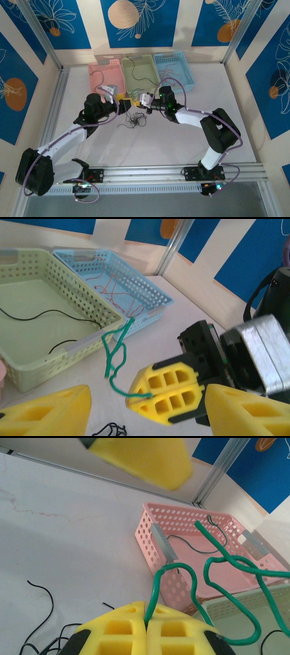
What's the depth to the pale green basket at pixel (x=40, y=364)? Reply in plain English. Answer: Its depth is about 22.9cm.
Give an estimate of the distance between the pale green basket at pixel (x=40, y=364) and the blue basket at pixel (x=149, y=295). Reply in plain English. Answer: About 39.0cm.
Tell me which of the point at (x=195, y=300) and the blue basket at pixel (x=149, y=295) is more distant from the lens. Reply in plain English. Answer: The more distant is the point at (x=195, y=300).
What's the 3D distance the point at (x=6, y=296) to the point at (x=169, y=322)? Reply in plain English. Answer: Looks like 43.5cm.
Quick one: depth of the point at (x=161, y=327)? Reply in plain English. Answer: Depth: 54.4cm.
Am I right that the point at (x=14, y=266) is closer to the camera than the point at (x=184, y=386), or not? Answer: no
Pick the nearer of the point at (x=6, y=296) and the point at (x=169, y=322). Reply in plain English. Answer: The point at (x=6, y=296) is nearer the lens.
